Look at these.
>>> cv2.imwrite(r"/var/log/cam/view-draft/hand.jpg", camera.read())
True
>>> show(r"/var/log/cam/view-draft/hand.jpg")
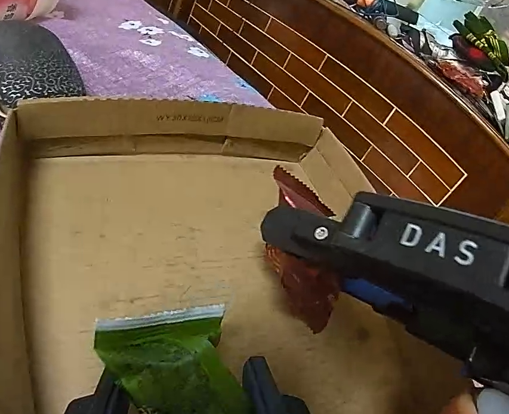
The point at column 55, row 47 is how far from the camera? It's roughly 22.2 centimeters from the lens.
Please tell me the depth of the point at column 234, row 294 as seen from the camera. About 17.4 centimeters.
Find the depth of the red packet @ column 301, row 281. 16.5 centimeters or so.
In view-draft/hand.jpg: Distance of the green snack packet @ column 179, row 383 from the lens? That's 9.0 centimeters.
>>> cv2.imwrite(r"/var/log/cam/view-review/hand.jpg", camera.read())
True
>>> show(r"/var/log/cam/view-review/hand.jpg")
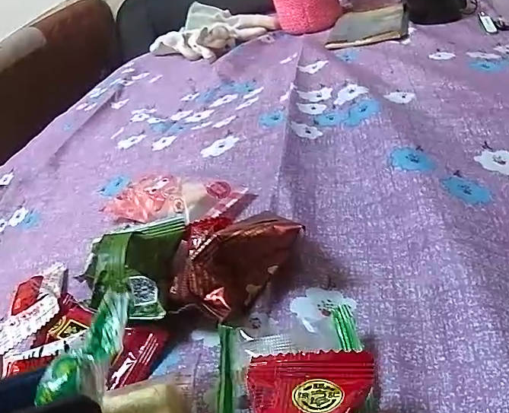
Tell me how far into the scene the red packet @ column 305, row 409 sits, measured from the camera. Close to 10.9 centimeters.
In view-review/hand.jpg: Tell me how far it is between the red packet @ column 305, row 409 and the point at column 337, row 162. Around 16.5 centimeters.
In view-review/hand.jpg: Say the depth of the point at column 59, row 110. About 159.8 centimeters.
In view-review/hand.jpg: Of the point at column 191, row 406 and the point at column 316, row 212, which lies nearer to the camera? The point at column 191, row 406, I think.
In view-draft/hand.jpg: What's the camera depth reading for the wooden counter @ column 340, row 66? That's 80.3 centimeters.
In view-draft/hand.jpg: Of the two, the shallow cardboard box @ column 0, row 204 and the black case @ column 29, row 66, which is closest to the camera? Should be the shallow cardboard box.
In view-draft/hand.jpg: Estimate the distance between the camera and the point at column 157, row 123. About 20.4 centimeters.
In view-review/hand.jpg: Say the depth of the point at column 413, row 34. 43.7 centimeters.
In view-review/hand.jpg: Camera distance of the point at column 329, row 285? Roughly 18.5 centimeters from the viewpoint.
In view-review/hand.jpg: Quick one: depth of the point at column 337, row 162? I'd estimate 25.2 centimeters.
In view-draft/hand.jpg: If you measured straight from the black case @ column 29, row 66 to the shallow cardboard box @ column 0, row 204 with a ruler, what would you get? Around 12.2 centimeters.
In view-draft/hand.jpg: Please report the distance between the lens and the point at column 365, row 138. Roughly 81.9 centimeters from the viewpoint.
